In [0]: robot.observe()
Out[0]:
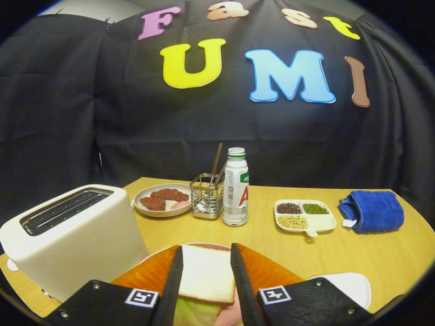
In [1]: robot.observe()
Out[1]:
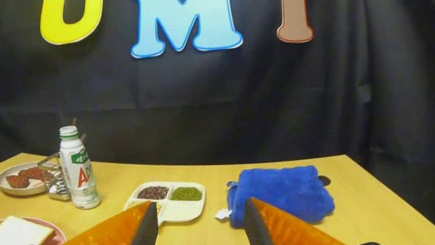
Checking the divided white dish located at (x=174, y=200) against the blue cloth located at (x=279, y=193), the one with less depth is the blue cloth.
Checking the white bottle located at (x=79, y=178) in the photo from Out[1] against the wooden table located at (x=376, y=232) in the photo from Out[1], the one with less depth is the wooden table.
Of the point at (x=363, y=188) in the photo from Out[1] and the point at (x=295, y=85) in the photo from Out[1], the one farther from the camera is the point at (x=295, y=85) in the photo from Out[1].
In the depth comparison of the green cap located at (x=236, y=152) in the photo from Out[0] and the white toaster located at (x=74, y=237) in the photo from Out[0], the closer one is the white toaster.
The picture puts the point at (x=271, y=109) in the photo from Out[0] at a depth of sixty-six centimetres.
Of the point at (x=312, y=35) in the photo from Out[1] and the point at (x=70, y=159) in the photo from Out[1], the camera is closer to the point at (x=70, y=159) in the photo from Out[1].
